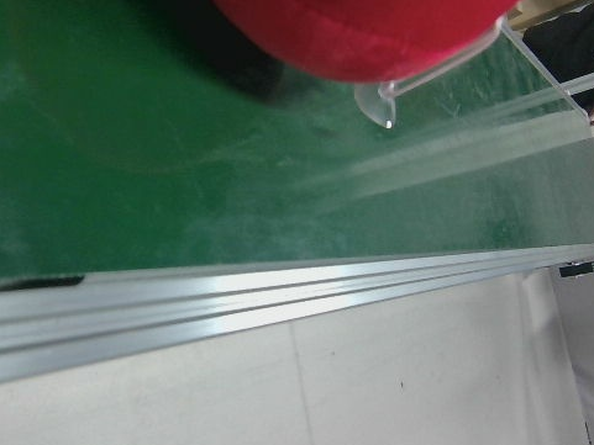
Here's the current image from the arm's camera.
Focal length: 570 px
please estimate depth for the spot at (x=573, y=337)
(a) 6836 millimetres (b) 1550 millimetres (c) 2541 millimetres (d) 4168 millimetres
b
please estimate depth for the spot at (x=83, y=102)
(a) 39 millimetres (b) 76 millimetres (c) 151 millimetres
c
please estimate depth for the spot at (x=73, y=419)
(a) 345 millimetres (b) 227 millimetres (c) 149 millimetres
a
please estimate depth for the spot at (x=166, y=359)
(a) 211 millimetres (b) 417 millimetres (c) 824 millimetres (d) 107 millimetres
b
